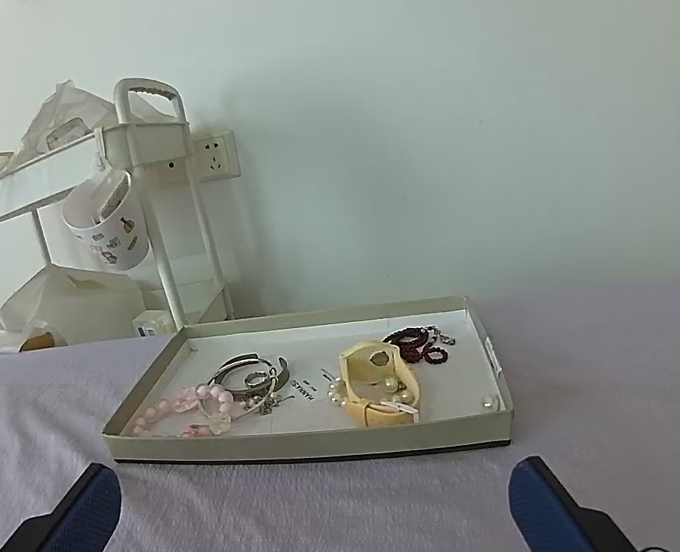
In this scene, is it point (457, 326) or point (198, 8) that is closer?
point (457, 326)

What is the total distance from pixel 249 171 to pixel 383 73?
294 mm

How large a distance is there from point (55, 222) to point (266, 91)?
0.542m

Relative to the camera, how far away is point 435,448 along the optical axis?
284 millimetres

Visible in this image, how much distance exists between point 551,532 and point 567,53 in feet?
2.787

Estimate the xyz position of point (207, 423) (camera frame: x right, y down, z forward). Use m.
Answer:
(-0.105, 0.116, 0.349)

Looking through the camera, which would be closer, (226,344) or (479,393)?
(479,393)

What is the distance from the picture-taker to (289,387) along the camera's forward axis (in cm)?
38.5

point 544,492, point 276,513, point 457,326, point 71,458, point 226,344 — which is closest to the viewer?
point 544,492

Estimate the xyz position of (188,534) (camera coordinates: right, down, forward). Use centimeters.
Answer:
(-9.2, 15.5, 24.1)

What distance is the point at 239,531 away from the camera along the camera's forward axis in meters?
0.241

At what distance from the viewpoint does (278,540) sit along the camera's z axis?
9.12 inches

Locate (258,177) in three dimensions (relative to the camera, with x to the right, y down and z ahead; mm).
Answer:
(-144, -180, 824)

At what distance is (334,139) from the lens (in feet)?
2.591

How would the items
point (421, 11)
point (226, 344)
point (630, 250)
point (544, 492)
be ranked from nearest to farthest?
point (544, 492), point (226, 344), point (421, 11), point (630, 250)

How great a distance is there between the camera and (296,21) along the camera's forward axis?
2.370ft

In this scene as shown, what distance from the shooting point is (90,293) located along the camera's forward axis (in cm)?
70.2

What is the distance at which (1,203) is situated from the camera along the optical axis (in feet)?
1.806

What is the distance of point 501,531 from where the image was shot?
21.5 centimetres

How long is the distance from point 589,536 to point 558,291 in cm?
46.5

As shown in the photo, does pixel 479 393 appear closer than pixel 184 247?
Yes

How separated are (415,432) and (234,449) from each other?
12.2 cm

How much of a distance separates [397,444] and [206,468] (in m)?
0.135
